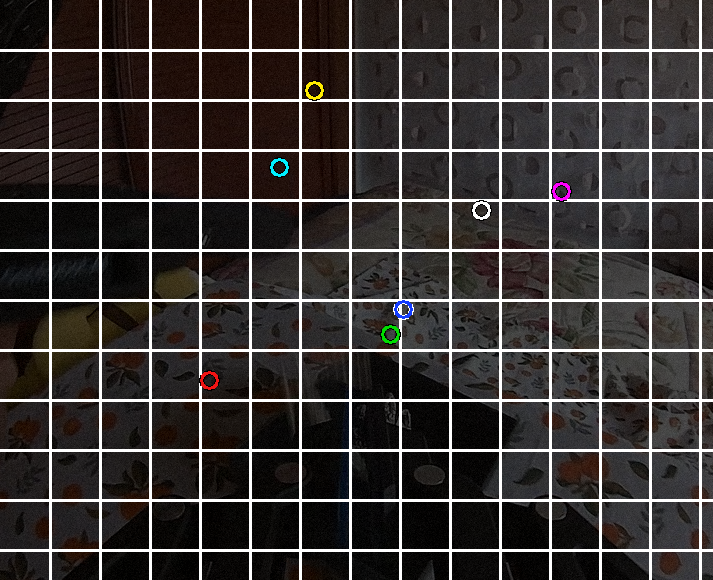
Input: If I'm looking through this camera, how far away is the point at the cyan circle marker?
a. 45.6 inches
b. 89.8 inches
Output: a.
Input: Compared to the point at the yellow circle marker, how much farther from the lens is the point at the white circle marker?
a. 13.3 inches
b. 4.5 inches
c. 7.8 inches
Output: c.
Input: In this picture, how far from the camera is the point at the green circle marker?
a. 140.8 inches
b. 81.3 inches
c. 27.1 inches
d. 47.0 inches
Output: c.
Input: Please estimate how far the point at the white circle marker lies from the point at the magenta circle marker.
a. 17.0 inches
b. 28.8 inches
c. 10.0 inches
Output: b.
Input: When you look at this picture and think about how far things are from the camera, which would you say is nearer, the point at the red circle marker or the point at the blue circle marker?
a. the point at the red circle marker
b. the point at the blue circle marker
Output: a.
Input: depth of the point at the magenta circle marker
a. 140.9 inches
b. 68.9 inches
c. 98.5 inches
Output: b.
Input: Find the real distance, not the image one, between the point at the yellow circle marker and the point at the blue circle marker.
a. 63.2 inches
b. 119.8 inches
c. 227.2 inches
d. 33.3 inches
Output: d.
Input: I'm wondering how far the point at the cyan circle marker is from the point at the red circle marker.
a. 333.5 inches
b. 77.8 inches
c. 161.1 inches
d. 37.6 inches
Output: d.
